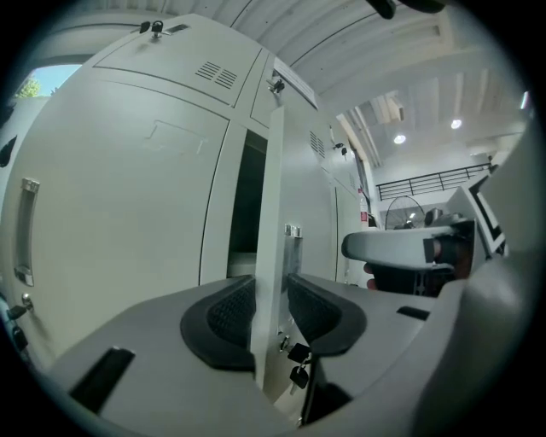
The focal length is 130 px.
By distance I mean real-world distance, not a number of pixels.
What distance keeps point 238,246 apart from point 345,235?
338 millimetres

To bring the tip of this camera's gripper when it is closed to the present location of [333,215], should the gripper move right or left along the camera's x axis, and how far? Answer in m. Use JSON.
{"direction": "right", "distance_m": 0.152}

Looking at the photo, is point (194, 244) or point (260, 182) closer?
point (194, 244)

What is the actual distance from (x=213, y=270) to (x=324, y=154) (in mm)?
392

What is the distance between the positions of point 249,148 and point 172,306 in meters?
0.219

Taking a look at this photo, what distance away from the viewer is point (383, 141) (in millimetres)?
3823

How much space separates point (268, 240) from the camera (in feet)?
0.335

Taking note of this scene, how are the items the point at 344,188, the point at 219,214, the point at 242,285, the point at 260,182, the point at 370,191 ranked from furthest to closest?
1. the point at 370,191
2. the point at 344,188
3. the point at 260,182
4. the point at 219,214
5. the point at 242,285

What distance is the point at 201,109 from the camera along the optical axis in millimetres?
132

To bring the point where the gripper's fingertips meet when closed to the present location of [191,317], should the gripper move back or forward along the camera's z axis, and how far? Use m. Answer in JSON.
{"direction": "back", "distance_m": 0.067}

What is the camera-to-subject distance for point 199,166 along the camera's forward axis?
0.129m

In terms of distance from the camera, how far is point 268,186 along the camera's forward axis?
11.1 centimetres

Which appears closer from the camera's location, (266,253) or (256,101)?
(266,253)

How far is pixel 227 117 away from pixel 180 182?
121 millimetres

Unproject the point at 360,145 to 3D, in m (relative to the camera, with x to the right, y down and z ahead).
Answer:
(3.413, -2.723, 4.032)

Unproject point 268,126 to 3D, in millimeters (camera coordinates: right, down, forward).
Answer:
(-7, -164, 209)

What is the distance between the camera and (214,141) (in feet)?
0.468

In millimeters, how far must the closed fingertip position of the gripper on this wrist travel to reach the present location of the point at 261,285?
22

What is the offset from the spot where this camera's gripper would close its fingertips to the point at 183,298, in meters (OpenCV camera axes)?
(-0.058, -0.006, -0.052)

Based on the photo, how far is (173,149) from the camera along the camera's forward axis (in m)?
0.111

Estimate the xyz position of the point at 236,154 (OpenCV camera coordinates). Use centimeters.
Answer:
(-4.8, -8.3, 16.2)

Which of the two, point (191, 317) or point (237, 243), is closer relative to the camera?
point (191, 317)

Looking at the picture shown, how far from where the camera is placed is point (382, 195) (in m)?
4.888

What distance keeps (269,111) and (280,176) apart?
0.202m

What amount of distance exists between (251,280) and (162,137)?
0.562ft

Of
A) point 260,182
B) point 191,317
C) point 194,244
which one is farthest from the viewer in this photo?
point 260,182

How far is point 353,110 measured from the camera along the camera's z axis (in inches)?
114.72
